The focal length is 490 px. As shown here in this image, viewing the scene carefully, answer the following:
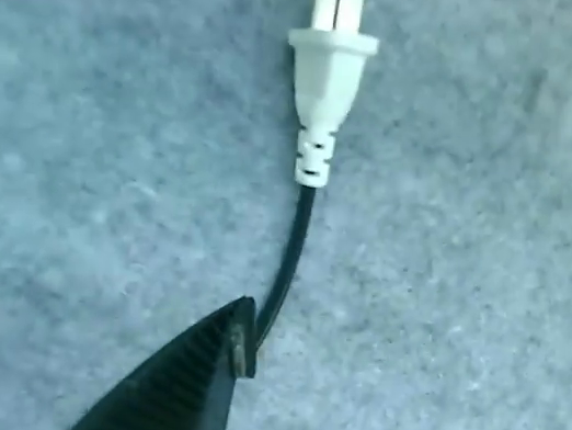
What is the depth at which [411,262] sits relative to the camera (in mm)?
145

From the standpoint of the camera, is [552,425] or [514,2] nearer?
[514,2]

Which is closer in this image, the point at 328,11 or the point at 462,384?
the point at 328,11

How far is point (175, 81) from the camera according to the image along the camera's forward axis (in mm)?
131

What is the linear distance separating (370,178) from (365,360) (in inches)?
2.16

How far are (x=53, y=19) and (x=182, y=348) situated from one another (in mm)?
88

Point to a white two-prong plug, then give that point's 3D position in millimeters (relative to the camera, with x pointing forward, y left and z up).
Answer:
[334, 67], at (123, -12, 37)

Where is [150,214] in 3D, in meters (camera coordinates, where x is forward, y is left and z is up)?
(0.135, 0.037, 0.000)

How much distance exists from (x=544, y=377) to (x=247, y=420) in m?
0.095

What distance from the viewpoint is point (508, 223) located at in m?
0.147

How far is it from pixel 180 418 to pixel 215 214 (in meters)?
0.062

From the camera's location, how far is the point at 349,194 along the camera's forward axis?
140mm

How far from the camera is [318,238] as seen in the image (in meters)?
0.141

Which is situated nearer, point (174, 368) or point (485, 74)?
point (174, 368)

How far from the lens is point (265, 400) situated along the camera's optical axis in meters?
0.147

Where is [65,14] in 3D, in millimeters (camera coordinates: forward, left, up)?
(125, 55, 50)

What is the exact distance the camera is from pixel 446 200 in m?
0.144

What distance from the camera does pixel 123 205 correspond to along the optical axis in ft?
0.440
